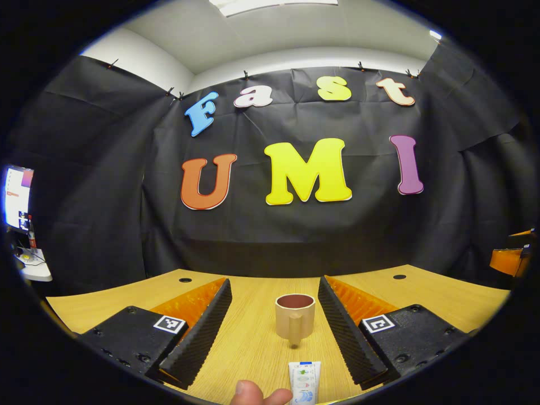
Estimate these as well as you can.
Which lies at a shorter distance from the camera: the spot at pixel (419, 137) or the spot at pixel (231, 95)? Reply in plain English. -> Weighing the spot at pixel (419, 137) against the spot at pixel (231, 95) for camera distance, the nearer is the spot at pixel (419, 137).
So is the spot at pixel (343, 232) further from the camera than 50 cm, would you say? -> yep
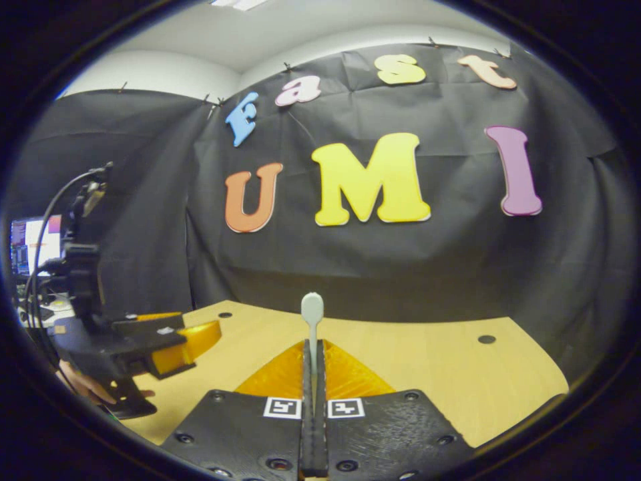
Which lies at a shorter distance from the camera: the pale toothbrush at (312, 319) or the spot at pixel (482, 260)? Reply in plain English. -> Weighing the pale toothbrush at (312, 319) against the spot at pixel (482, 260) for camera distance, the nearer is the pale toothbrush at (312, 319).
So is the spot at pixel (450, 264) further from the camera than 100 cm, would you say? -> nope
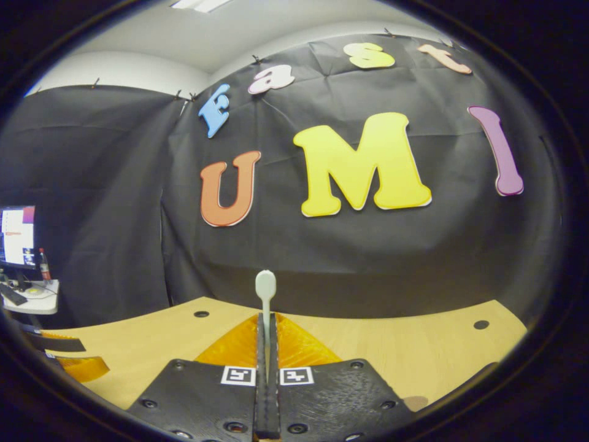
Which lies at a shorter distance from the camera: the spot at pixel (184, 104) or the spot at pixel (240, 228)? Reply in plain English. -> Weighing the spot at pixel (184, 104) against the spot at pixel (240, 228) for camera distance, the nearer is the spot at pixel (240, 228).
So is the spot at pixel (235, 244) further from the camera than 40 cm, would you say? -> yep
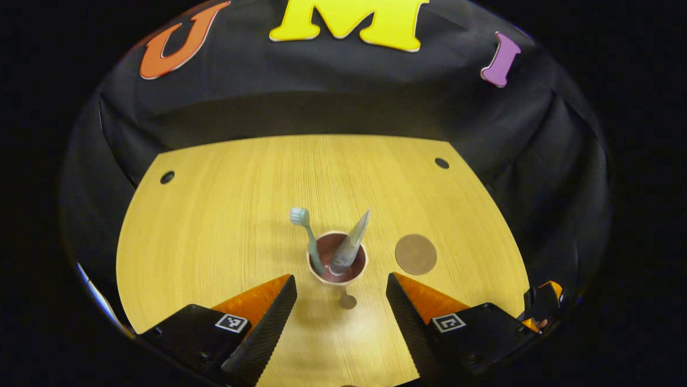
Which lies at a shorter distance from the camera: the spot at pixel (442, 326) or the spot at pixel (413, 319)? Reply in plain English. -> Weighing the spot at pixel (442, 326) against the spot at pixel (413, 319) for camera distance, the nearer is the spot at pixel (442, 326).
So is the spot at pixel (405, 304) further from the camera than 6.3 cm, would you say? -> yep
